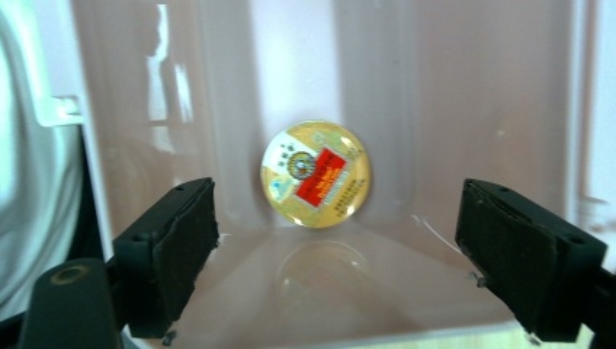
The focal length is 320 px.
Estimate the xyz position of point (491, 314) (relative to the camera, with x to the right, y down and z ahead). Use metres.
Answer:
(0.063, 0.048, 0.107)

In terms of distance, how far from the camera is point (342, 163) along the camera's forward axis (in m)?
0.203

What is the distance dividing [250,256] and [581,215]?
0.153 meters

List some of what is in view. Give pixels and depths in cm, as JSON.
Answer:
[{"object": "round tin", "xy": [314, 173], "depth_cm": 20.3}]

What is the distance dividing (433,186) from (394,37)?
0.110 m

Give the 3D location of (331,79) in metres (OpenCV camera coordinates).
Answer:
(0.017, -0.066, 0.219)

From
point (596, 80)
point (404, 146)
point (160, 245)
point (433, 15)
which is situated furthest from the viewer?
point (404, 146)

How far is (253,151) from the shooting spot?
8.81 inches

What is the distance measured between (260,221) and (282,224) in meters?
0.016

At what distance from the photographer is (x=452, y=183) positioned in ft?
0.715

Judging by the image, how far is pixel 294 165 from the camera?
202 millimetres

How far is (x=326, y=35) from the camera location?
0.215 metres

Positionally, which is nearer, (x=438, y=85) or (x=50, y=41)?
(x=50, y=41)

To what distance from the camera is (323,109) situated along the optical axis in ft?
0.729

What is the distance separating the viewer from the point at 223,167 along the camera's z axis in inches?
8.80

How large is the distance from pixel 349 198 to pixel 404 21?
12.8 cm

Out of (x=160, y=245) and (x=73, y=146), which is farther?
(x=73, y=146)

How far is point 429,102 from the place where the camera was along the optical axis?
0.223 m
